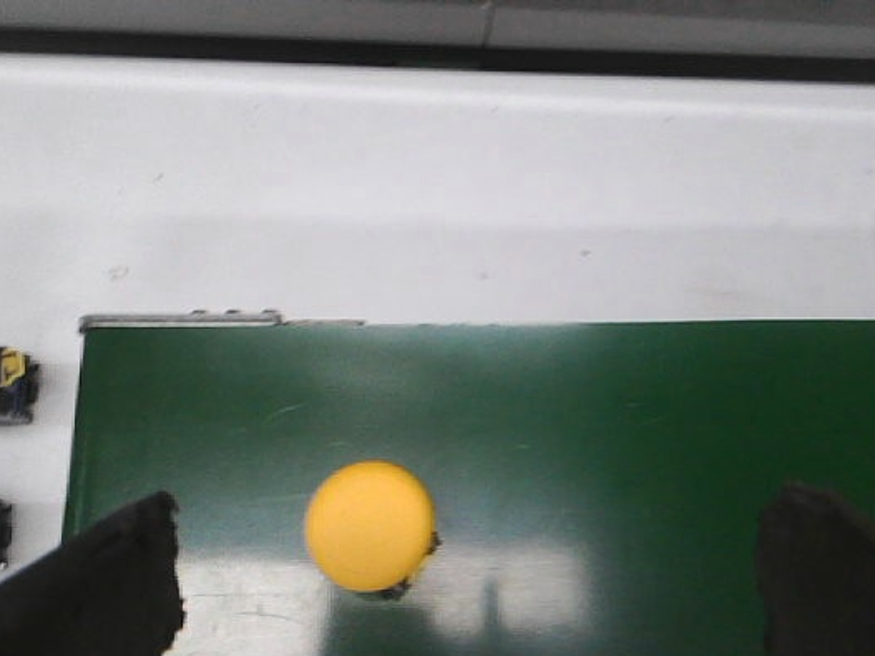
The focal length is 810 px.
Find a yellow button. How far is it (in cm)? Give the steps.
Location: (369, 518)
Edge pixels: (306, 525), (434, 525)
Span in the image = 434 - 306 = 128 px
Physical span ≈ 3.7 cm
Depth = focal length · physical span / span in the image = 810 · 3.7 / 128 = 23.4 cm
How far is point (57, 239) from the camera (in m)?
0.397
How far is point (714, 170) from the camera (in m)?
0.438
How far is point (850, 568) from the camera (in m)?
0.084
